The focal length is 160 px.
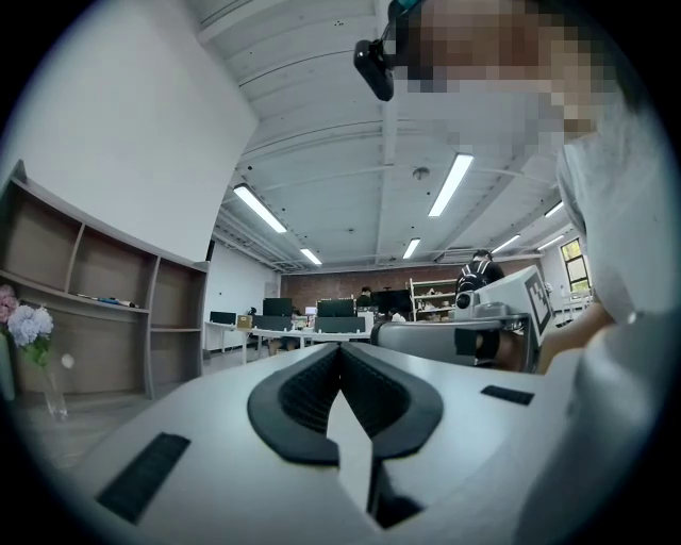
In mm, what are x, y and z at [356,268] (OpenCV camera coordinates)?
(509, -79, 4995)

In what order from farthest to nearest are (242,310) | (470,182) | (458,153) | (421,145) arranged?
1. (242,310)
2. (470,182)
3. (421,145)
4. (458,153)

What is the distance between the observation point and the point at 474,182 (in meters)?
1.97

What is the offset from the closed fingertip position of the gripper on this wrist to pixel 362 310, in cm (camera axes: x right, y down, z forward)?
(34.7, 59.0, 247.3)

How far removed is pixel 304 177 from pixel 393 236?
260.1 centimetres

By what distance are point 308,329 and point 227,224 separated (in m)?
2.81

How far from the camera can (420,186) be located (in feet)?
7.28

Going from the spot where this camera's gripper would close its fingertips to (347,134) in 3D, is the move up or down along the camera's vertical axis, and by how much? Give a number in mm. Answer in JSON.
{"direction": "up", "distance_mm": 1573}

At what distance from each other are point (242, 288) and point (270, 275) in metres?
1.07

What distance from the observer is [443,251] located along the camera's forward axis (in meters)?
4.29

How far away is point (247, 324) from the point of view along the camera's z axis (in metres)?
2.66

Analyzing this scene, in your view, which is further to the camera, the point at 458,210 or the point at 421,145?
the point at 458,210

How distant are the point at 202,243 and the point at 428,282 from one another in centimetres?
545.4

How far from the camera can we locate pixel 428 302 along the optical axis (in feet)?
15.18

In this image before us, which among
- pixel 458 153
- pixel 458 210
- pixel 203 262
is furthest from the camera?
pixel 458 210

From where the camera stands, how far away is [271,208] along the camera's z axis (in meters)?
2.71

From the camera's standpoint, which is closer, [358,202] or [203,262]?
[203,262]

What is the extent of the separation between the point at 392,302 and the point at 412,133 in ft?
13.99

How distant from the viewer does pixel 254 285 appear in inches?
180.15

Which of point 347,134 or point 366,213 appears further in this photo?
point 366,213

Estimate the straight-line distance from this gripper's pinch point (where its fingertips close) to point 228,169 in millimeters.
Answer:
1395

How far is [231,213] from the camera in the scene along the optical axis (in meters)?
2.55

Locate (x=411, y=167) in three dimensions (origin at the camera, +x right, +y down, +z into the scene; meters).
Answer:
(0.881, -1.298, 1.709)

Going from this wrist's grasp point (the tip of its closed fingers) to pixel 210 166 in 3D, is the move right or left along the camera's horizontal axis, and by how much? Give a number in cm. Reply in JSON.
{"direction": "left", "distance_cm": 83.5}

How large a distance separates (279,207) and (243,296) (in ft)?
9.32

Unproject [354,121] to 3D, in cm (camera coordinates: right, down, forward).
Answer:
(14.7, -156.1, 131.2)

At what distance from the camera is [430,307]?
4.57 metres
